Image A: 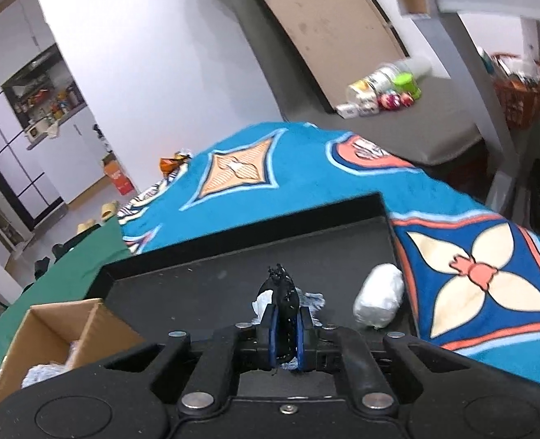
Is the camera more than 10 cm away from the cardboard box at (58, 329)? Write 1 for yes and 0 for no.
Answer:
1
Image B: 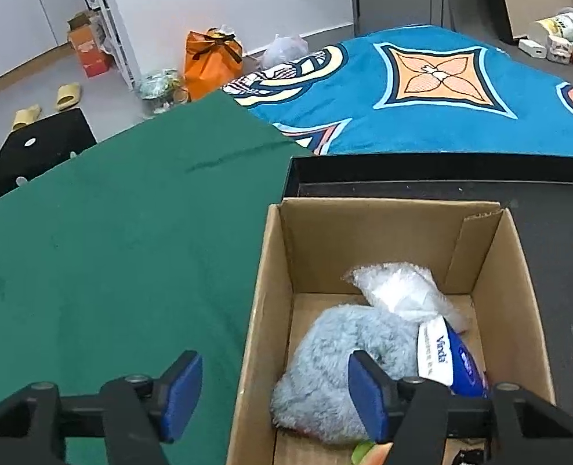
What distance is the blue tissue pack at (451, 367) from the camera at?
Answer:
21 cm
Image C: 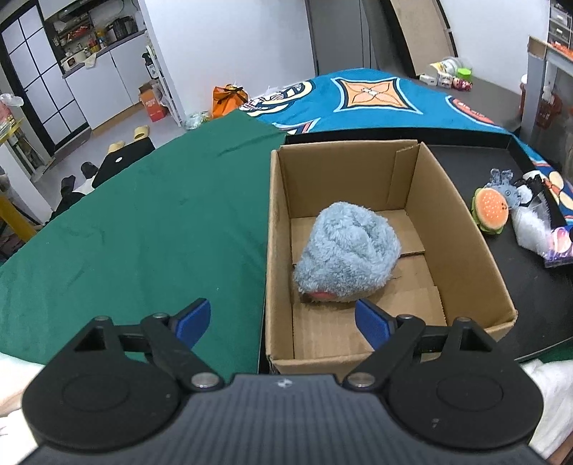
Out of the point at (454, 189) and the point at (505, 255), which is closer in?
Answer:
the point at (454, 189)
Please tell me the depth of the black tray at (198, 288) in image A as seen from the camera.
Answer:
35 cm
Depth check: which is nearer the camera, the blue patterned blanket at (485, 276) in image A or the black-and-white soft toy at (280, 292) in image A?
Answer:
the black-and-white soft toy
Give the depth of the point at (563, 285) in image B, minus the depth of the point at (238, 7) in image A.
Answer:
-33 cm
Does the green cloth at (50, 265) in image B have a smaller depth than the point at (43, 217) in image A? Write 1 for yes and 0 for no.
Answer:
1
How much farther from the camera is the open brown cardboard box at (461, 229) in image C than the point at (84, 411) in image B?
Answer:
10 cm
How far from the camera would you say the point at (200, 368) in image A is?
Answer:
7 cm
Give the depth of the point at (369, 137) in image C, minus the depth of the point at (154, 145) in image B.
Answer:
-17 cm
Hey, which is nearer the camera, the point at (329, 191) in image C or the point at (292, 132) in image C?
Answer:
the point at (329, 191) in image C
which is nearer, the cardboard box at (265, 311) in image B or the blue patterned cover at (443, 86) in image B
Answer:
the cardboard box
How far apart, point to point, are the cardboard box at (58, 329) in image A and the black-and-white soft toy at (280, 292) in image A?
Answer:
32 cm
